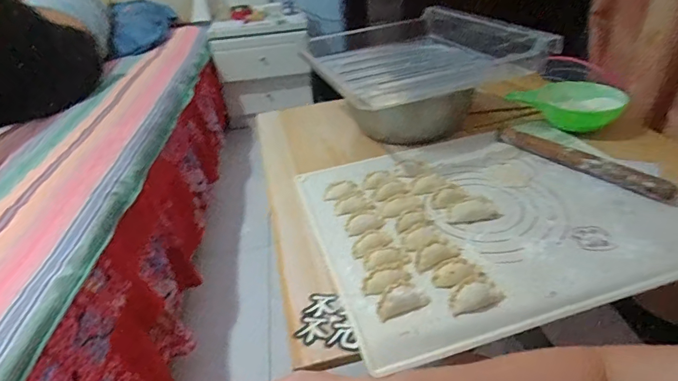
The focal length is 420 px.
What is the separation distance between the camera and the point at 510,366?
0.365m

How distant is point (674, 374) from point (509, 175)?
1.280 ft

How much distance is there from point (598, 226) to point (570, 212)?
0.038 meters

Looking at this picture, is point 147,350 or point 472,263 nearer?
point 472,263

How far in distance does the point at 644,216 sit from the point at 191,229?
43.05 inches

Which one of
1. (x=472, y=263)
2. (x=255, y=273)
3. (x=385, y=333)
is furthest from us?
(x=255, y=273)

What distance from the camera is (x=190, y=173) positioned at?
1366 mm

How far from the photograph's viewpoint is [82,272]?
68.7 cm

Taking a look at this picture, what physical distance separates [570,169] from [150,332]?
33.80 inches

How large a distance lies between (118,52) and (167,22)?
410 millimetres

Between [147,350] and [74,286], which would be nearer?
[74,286]

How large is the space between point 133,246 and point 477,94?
2.508 feet

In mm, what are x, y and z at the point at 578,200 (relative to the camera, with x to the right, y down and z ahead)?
(339, 15, 593)

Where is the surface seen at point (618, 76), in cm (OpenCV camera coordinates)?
(71.2, -29.0, 106.7)

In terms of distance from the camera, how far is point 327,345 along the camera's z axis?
440 millimetres

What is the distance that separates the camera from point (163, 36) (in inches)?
75.23

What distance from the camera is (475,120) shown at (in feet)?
2.885

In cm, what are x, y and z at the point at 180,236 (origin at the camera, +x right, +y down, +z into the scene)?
(-42.2, 12.2, 111.3)

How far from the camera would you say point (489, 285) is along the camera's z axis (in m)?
0.471

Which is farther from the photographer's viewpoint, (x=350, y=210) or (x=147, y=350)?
(x=147, y=350)

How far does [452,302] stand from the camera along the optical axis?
45.6 cm

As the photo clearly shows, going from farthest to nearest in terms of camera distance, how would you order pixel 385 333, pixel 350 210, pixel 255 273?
pixel 255 273 > pixel 350 210 > pixel 385 333

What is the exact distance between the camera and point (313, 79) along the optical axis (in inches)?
78.62
